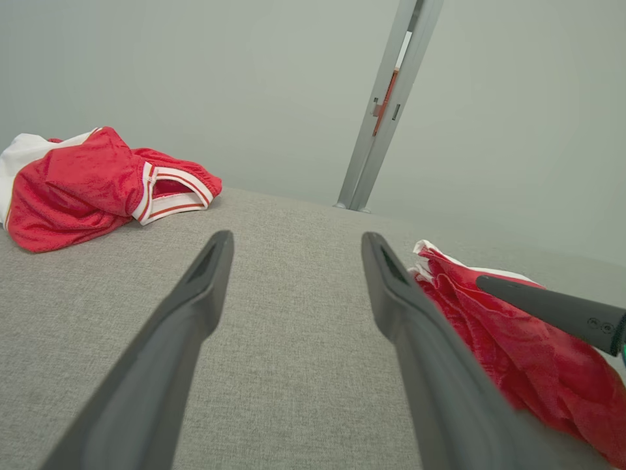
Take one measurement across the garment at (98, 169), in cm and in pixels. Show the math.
Actual span ≈ 11.0 cm
Opposite edges: (95, 129), (103, 234)
Span in pixels = √((103 - 95)² + (234 - 129)²) = 105 px
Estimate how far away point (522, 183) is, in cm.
77.6
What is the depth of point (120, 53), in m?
0.64
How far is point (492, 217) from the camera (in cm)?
82.4
